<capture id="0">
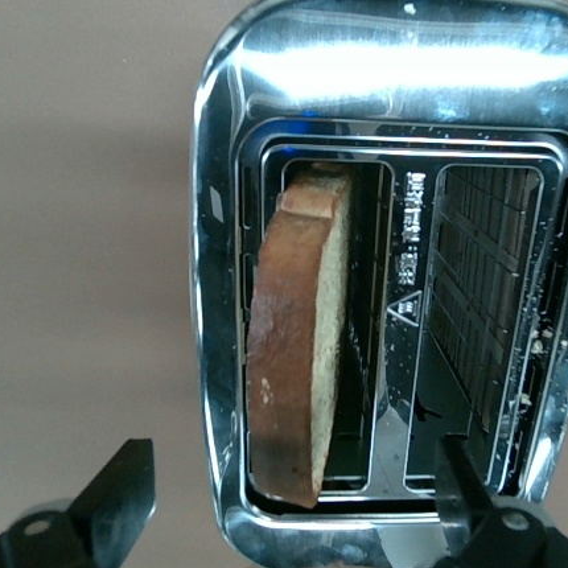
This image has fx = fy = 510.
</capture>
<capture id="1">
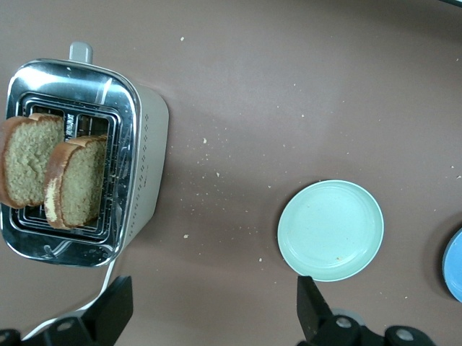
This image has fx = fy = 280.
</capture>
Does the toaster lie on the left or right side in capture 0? Right
